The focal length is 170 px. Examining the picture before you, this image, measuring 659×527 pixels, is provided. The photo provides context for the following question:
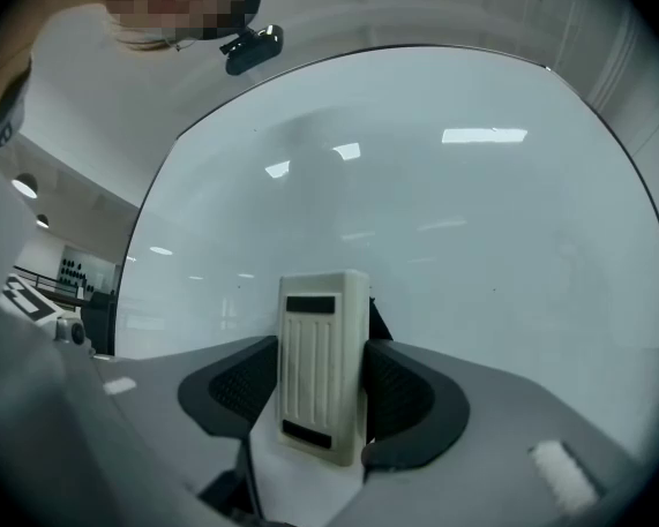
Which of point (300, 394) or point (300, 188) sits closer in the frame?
point (300, 394)

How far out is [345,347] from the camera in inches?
3.42

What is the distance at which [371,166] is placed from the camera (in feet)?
0.543

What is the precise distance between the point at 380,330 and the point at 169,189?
529mm

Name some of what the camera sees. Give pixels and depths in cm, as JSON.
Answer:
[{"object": "pale ribbed block", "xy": [322, 366], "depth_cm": 8.8}]

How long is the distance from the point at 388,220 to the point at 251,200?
170 mm

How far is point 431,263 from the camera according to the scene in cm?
13.0

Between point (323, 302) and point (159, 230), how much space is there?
0.417 metres

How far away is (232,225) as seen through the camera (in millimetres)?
203

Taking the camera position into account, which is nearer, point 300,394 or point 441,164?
point 300,394

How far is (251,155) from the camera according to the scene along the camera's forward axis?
0.758 ft

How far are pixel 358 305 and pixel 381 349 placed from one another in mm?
26

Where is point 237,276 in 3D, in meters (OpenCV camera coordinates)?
(-0.105, 0.016, 0.183)

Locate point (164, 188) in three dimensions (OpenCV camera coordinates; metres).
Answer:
(-0.439, -0.193, 0.325)

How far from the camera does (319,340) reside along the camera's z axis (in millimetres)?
91

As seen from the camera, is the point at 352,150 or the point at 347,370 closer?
the point at 347,370

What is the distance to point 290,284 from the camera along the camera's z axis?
0.337 feet

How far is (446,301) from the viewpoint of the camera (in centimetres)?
12.1
